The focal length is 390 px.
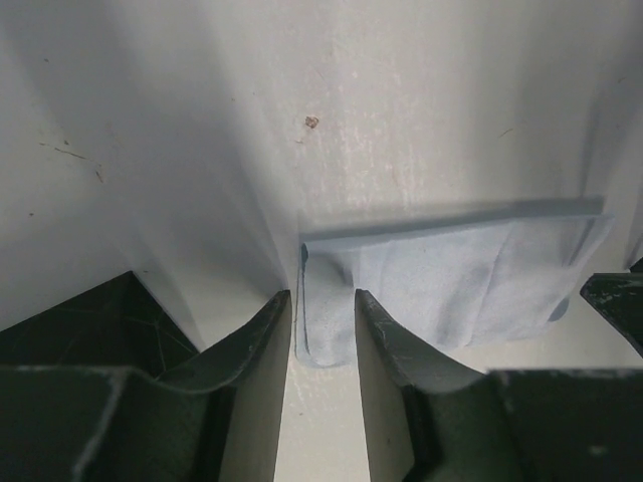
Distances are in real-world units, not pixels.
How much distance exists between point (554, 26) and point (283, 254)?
120 mm

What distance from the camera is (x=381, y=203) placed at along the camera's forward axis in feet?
0.471

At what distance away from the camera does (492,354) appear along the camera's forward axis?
7.97 inches

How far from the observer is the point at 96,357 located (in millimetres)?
112

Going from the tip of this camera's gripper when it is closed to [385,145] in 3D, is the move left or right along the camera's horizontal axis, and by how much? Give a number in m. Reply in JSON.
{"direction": "right", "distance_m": 0.022}

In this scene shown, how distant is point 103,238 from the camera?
12.3 centimetres

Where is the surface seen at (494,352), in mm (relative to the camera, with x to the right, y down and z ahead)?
(88, 56, 202)

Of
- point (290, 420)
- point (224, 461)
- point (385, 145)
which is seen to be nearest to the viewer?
point (224, 461)

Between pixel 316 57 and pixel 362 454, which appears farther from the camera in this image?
pixel 362 454

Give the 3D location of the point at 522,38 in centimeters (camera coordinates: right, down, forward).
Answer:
(6.5, -6.8, 12.9)

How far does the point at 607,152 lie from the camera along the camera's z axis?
0.526ft

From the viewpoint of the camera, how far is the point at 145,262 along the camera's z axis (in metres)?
0.130

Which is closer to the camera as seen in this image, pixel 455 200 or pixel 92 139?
pixel 92 139

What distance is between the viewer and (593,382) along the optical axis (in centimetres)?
3.4

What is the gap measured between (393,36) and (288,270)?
3.35 inches

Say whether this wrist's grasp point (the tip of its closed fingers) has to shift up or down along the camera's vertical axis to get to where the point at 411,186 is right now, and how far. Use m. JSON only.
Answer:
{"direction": "up", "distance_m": 0.039}

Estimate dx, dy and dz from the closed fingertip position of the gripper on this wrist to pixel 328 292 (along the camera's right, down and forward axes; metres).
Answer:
(0.003, 0.001, 0.006)

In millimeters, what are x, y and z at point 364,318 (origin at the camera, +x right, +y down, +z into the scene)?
(11, 21, 111)

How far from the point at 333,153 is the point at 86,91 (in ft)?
0.236

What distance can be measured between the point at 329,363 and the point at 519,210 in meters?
0.104

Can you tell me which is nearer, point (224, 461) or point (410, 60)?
point (224, 461)

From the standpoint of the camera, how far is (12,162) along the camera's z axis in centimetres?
10.7

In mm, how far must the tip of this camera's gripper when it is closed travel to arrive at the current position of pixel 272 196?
41

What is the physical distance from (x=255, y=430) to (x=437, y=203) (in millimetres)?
108

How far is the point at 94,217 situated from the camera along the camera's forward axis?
11.9 centimetres

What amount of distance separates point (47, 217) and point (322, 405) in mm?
137

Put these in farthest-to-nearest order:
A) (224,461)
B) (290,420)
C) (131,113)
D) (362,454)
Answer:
(362,454)
(290,420)
(131,113)
(224,461)
